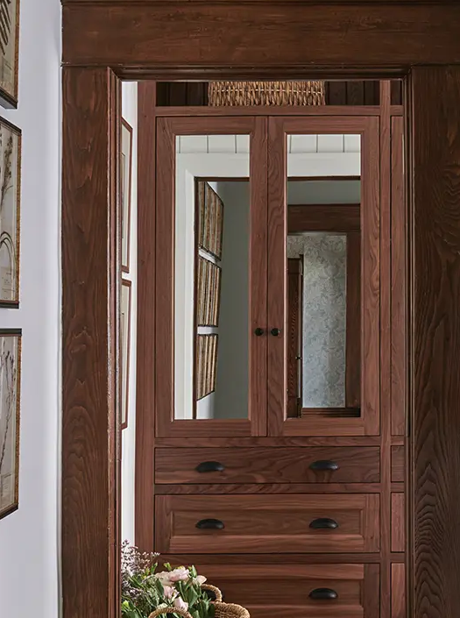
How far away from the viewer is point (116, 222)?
3191mm

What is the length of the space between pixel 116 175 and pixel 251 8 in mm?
614

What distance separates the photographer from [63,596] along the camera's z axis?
3.10 m

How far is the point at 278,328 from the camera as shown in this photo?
169 inches

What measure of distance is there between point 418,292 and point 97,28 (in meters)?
1.17

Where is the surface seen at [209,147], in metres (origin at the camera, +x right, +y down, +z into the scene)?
(-0.08, -0.63, 4.33)

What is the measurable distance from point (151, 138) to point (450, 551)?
6.93 ft

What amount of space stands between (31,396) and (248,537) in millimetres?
1684

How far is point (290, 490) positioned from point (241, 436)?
28 centimetres

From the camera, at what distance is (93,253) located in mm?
3147

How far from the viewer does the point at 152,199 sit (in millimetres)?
4341

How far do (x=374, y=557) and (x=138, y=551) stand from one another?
92cm

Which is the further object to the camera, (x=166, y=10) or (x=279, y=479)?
(x=279, y=479)

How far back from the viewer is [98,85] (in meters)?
3.16

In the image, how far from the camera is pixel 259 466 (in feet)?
14.0

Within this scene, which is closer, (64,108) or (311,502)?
(64,108)

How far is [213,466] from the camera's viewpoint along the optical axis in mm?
4264

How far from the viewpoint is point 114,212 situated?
10.4ft

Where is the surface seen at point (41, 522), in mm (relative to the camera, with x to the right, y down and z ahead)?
(-496, 564, 2912)

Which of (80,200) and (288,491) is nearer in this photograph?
(80,200)

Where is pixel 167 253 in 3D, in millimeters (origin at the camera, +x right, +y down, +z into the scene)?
(-241, -215, 4326)
